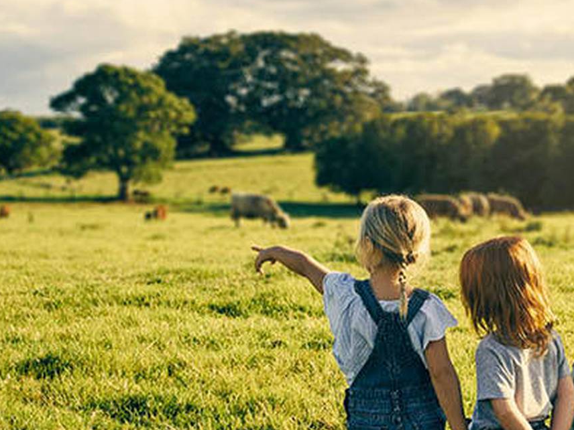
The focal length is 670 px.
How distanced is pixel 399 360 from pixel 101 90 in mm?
58106

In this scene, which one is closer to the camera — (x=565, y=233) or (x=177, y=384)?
(x=177, y=384)

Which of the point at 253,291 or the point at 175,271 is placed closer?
the point at 253,291

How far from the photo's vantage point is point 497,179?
59.5m

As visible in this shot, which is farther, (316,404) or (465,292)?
(316,404)

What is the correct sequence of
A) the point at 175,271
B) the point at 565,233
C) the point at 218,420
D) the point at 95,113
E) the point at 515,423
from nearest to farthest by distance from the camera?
the point at 515,423, the point at 218,420, the point at 175,271, the point at 565,233, the point at 95,113

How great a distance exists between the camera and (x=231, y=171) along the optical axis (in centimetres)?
7765

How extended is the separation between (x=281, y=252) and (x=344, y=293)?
718mm

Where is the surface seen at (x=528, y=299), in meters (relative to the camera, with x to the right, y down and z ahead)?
(1.29, 0.45, 3.62)

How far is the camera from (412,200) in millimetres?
4010

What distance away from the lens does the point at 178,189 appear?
67.6m

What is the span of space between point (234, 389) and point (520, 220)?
36672mm

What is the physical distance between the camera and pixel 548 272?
11.2 metres

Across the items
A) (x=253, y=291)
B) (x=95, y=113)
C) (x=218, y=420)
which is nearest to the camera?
(x=218, y=420)

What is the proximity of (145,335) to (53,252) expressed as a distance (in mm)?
10159

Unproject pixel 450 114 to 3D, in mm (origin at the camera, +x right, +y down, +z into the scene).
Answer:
(16336, -9992, 67665)

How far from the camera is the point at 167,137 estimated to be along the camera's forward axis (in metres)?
60.7

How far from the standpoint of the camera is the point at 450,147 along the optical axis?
61350 mm

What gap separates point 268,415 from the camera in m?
5.11

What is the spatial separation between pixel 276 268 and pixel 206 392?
21.3 ft

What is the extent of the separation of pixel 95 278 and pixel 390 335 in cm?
851

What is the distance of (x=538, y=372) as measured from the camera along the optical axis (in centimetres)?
376

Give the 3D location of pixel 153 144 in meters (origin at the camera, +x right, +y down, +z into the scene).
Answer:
(-11.65, -6.19, 58.75)
